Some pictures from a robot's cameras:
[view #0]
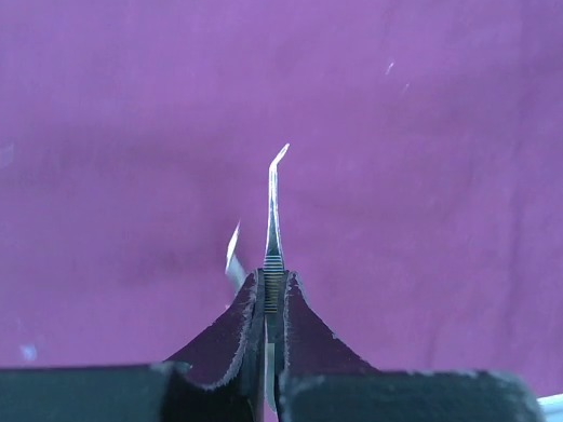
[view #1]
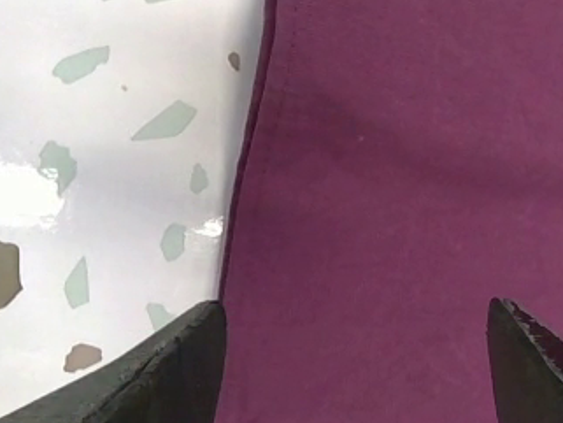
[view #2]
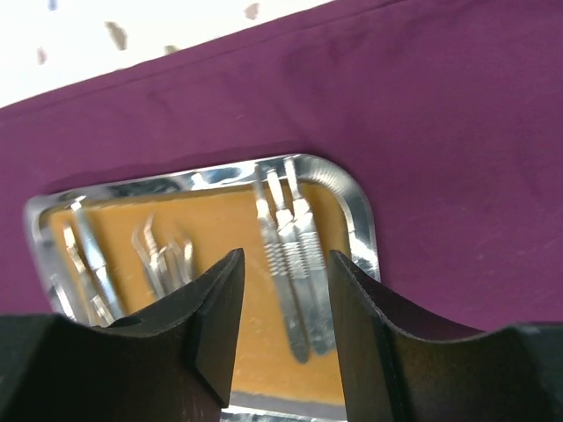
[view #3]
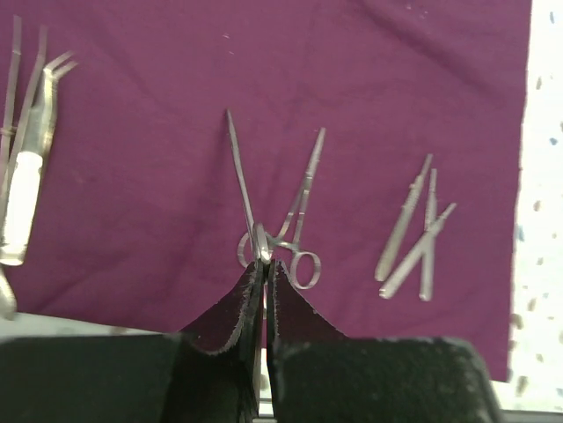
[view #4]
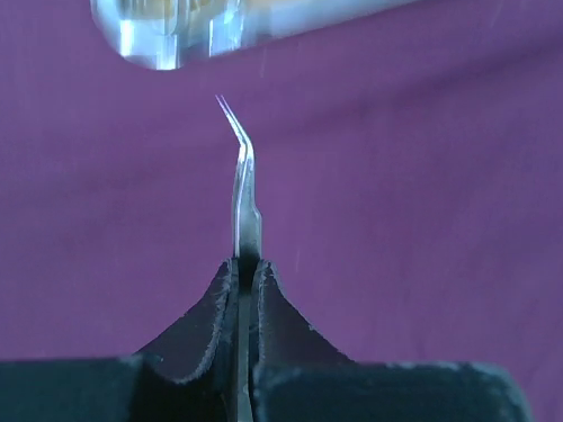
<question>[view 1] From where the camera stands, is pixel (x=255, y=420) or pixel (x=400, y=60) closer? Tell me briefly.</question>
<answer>Pixel (x=400, y=60) sits closer.</answer>
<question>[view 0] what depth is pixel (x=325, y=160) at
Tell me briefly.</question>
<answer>Estimated at 19.7 cm.</answer>
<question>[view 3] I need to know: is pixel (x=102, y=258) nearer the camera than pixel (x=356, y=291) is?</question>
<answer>yes</answer>
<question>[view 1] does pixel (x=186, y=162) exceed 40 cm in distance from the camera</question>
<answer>no</answer>
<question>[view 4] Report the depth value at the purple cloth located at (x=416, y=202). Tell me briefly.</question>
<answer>The purple cloth located at (x=416, y=202) sits about 28.5 cm away.</answer>
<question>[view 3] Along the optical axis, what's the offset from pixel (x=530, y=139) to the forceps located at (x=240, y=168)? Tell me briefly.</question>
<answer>My estimate is -18.1 cm.</answer>
